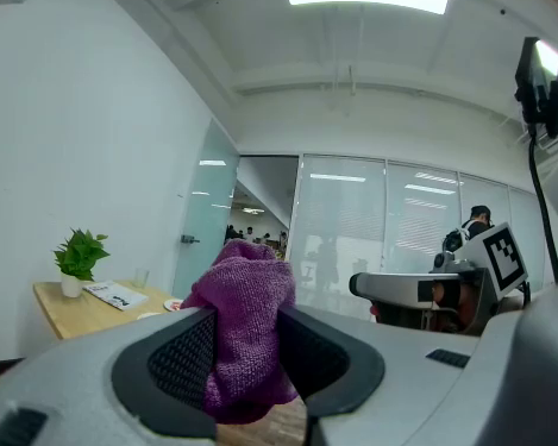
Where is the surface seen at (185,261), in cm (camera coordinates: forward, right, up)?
(163.3, -93.7, -39.6)

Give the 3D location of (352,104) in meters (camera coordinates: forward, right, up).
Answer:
(2.342, 1.149, 1.735)

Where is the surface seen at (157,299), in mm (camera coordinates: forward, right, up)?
(733, -591, -393)

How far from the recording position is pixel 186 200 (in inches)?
64.13

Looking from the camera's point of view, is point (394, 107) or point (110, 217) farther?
point (394, 107)

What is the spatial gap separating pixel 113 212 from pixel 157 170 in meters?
0.509

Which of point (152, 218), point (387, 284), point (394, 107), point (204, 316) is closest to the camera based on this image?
point (204, 316)

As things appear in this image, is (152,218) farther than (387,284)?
Yes

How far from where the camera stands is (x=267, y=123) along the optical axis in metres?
2.532

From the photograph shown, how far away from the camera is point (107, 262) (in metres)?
0.871

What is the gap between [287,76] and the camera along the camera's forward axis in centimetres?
210.8

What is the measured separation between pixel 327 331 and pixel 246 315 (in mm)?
43

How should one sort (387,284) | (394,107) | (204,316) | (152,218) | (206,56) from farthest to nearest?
1. (394,107)
2. (206,56)
3. (152,218)
4. (387,284)
5. (204,316)

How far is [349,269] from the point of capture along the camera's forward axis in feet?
6.898

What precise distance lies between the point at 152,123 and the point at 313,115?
2.164 m

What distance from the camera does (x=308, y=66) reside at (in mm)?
2056

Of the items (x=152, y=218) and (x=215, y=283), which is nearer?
(x=215, y=283)

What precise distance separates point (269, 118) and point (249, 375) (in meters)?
2.988

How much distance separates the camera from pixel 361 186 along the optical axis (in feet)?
7.228

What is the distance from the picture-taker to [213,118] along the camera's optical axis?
181.2cm

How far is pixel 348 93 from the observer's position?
7.759ft

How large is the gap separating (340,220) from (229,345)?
7.393ft

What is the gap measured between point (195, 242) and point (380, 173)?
235.8 cm
